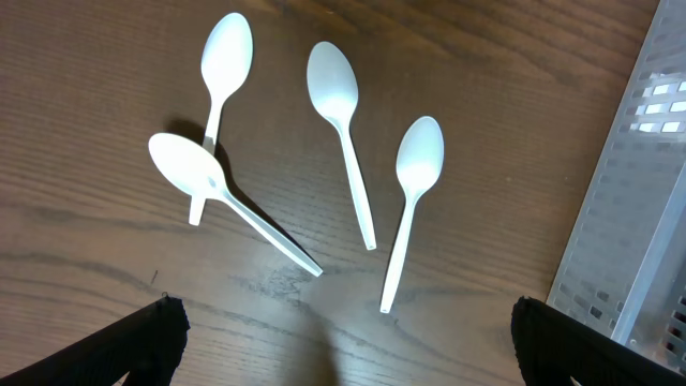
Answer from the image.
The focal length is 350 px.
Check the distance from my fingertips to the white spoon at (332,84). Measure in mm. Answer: 207mm.
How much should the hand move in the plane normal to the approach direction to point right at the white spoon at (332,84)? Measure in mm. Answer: Left: 9mm / up: 30mm.
